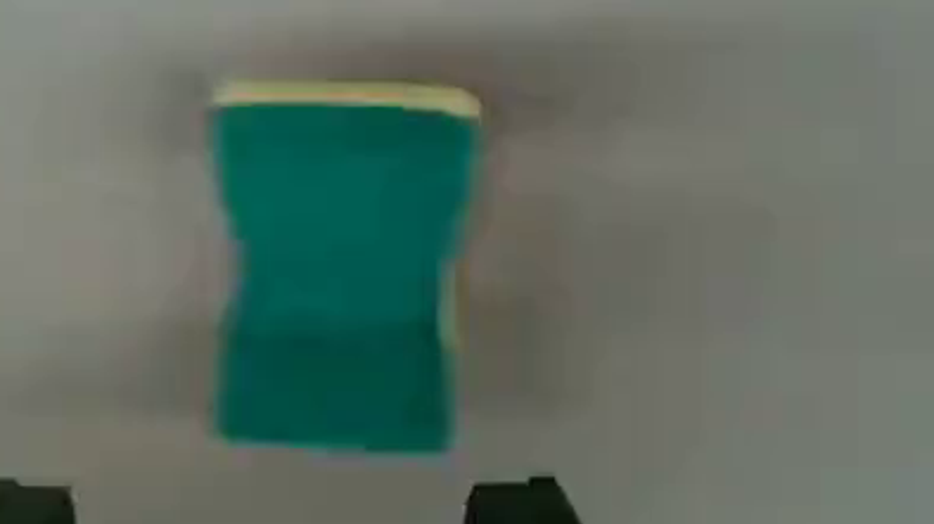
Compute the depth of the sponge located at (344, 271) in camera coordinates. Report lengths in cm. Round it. 25 cm, roughly.
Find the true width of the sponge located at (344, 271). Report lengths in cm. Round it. I'd say 6 cm.
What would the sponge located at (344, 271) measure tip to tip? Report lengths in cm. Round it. Maybe 10 cm.
